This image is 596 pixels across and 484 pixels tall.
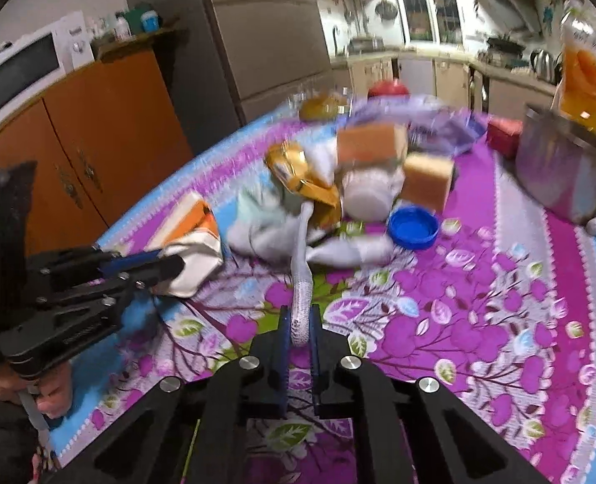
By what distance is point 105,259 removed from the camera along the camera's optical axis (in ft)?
0.509

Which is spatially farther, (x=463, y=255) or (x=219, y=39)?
(x=219, y=39)

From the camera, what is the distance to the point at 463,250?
0.167 m

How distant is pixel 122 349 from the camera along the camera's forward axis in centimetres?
16.4

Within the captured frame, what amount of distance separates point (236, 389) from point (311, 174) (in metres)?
0.149

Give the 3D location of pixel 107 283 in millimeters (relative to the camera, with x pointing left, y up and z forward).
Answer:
(116, -24, 122)

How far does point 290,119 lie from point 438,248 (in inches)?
16.83

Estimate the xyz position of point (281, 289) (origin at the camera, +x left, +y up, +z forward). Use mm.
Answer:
(12, -34, 181)

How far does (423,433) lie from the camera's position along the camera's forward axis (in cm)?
4.9

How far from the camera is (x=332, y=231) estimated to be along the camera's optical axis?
0.205 meters

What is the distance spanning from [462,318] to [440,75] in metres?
2.878

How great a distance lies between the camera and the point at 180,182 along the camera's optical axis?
376mm

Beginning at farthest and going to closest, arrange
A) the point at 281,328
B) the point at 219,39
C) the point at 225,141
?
1. the point at 219,39
2. the point at 225,141
3. the point at 281,328

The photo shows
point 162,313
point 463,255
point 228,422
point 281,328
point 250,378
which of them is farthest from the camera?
point 162,313

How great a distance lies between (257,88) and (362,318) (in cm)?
80.4

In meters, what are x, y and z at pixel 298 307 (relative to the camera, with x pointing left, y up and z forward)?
(0.000, -0.032, 0.122)

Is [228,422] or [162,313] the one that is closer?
[228,422]

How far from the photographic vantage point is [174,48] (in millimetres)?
643

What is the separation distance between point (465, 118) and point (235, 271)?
0.335 m

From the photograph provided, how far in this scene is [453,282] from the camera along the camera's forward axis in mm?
151

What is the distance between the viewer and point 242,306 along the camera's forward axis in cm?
17.6

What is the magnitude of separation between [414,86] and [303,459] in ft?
10.004

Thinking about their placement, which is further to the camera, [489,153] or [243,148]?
[243,148]
